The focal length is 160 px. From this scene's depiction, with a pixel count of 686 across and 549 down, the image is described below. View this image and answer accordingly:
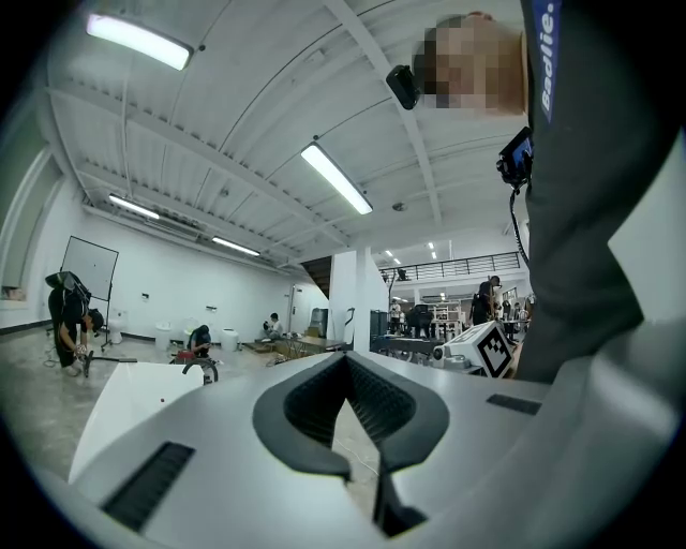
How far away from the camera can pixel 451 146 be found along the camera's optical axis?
1.35 meters

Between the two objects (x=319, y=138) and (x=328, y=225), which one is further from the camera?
(x=328, y=225)

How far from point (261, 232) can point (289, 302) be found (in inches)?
128.30

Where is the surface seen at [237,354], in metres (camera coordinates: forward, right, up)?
(3.490, -2.736, -2.087)

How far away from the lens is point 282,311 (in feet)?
19.31

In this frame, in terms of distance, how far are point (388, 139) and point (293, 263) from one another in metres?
4.07

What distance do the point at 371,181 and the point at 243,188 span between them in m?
1.98

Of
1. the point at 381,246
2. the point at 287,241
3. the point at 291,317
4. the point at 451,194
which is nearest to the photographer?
the point at 451,194

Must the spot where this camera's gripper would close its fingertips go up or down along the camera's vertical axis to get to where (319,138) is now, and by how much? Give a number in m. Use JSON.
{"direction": "up", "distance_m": 1.536}

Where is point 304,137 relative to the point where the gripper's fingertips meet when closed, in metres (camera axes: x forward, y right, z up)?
(1.344, -0.434, 1.551)

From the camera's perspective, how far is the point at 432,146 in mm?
1414

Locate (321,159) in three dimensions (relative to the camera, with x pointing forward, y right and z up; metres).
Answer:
(1.406, -0.225, 1.134)

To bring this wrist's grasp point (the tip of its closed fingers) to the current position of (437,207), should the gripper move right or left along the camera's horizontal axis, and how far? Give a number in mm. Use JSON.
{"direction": "right", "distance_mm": 1422}

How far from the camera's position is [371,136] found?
1.42m

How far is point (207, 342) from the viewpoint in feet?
8.41

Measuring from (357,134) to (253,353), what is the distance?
16.910 feet

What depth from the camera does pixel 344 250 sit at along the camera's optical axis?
378.5 centimetres

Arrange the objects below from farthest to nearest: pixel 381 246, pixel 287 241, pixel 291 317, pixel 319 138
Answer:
pixel 291 317 → pixel 287 241 → pixel 381 246 → pixel 319 138

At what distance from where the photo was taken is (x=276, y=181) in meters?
2.10

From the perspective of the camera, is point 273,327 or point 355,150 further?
point 273,327

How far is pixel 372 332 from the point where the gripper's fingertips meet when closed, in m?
3.86

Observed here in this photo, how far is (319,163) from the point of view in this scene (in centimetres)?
145.8

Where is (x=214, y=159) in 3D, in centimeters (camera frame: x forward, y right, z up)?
(143.4, -158.6, 141.2)

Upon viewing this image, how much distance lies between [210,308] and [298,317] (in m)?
2.89

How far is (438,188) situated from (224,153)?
279.8 cm

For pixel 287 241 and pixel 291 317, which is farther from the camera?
pixel 291 317

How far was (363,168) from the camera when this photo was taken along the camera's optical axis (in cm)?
186.9
